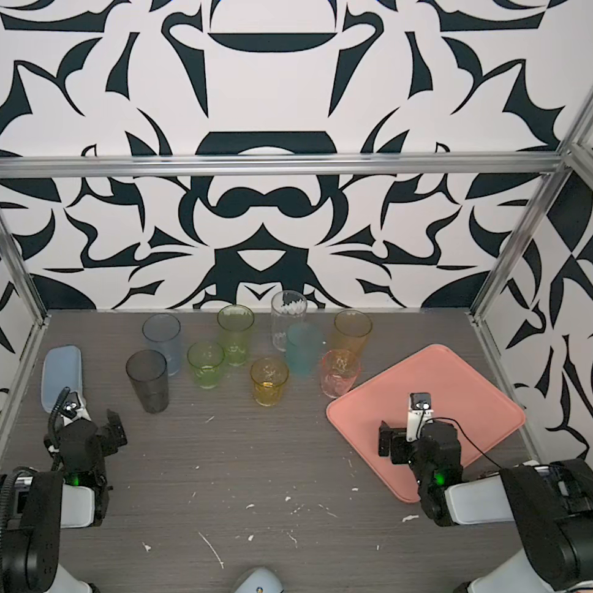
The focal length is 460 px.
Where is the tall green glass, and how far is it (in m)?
(235, 321), 1.039 m
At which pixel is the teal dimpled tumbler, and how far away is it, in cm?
(305, 345), 106.9 cm
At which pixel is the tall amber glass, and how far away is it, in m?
(352, 328), 1.023 m
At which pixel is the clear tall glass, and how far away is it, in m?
(288, 306), 1.185 m
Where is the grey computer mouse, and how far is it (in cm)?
(257, 590), 71.4 cm
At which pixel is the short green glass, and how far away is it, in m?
(202, 354), 1.028 m
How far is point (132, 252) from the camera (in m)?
1.148
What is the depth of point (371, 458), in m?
0.956
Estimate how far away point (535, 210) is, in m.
1.031
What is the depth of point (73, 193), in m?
1.024
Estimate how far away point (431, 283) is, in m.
1.231
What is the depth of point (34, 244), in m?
1.125
